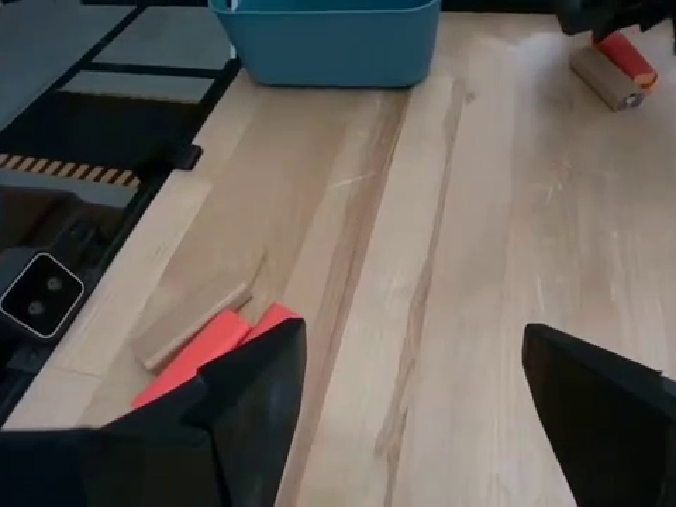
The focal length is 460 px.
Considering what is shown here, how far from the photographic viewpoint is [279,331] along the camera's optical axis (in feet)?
0.317

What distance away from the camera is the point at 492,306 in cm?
27.7

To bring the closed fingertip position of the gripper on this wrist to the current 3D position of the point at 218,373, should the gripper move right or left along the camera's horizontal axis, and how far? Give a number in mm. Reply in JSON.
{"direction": "left", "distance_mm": 38}

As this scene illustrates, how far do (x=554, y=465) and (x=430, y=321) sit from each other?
10.1 centimetres

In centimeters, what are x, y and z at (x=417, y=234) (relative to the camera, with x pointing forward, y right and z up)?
(32.0, 5.6, 1.3)

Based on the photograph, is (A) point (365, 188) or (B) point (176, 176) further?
(B) point (176, 176)

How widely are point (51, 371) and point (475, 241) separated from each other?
0.286 meters

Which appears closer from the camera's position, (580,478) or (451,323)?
(580,478)

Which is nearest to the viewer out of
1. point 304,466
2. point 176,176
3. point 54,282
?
point 304,466

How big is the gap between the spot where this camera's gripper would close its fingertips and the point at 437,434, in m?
0.155

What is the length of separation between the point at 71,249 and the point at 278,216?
0.143 metres

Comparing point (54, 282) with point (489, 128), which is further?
point (489, 128)

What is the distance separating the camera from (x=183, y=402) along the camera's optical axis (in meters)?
0.067

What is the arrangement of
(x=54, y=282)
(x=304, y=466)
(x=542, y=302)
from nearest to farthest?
(x=304, y=466), (x=542, y=302), (x=54, y=282)

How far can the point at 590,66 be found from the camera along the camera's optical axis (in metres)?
0.387

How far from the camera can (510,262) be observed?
29.4 cm

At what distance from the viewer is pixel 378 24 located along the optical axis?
0.364 m

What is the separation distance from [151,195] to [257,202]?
0.092 m

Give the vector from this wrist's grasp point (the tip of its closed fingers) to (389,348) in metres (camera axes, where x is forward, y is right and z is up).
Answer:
(0.164, 0.012, -0.037)

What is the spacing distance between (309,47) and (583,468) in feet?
1.284

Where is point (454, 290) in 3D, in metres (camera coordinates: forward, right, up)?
(0.289, 0.075, -0.024)

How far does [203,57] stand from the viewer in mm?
508

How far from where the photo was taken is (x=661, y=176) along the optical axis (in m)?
0.318

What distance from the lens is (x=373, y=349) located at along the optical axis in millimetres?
273

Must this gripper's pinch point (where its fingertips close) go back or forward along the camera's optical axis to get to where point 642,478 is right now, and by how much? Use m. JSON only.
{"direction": "back", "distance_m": 0.044}

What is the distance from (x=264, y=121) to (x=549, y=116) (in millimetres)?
251

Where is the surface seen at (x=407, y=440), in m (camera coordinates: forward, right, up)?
(0.239, 0.037, -0.099)
